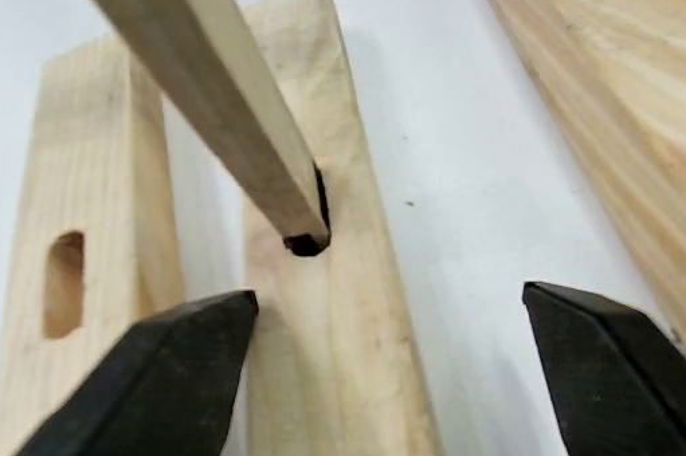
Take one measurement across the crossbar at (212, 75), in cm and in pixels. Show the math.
True size ~ 1.7 cm
Edge pixels: (175, 103), (255, 43)
Size in pixels = sqrt((255 - 175)**2 + (103 - 43)**2) = 100 px
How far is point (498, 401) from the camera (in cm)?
10.5
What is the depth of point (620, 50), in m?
0.138
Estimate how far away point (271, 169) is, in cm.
7.7
